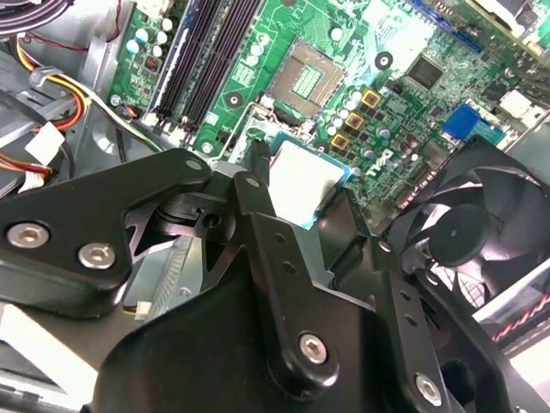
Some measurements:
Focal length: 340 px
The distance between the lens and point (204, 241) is 11.1 cm.
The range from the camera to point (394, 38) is 22.0 cm.
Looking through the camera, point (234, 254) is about 9.3 cm away.
